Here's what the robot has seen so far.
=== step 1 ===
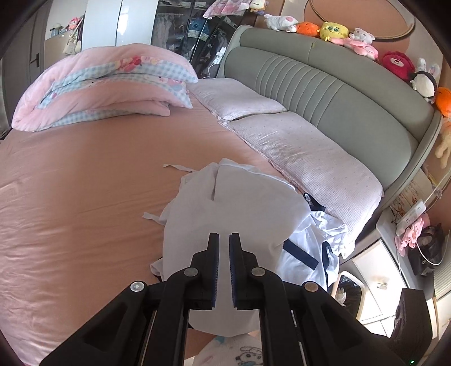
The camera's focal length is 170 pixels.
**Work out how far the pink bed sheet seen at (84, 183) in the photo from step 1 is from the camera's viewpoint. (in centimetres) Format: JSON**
{"answer_cm": 36.8}

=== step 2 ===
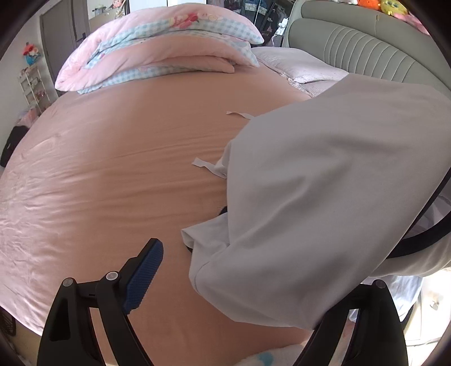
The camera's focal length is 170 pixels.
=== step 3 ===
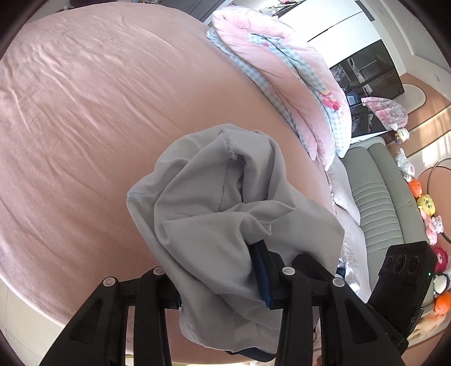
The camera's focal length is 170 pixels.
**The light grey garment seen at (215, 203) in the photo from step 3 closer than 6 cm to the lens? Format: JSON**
{"answer": false}

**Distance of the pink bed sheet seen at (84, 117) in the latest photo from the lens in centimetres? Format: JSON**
{"answer_cm": 16.3}

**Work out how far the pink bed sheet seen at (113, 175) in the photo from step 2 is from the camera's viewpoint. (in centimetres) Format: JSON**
{"answer_cm": 26.9}

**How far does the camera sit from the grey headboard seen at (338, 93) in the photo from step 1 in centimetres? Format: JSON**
{"answer_cm": 59.4}

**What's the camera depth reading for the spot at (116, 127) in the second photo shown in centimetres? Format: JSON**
{"answer_cm": 36.3}

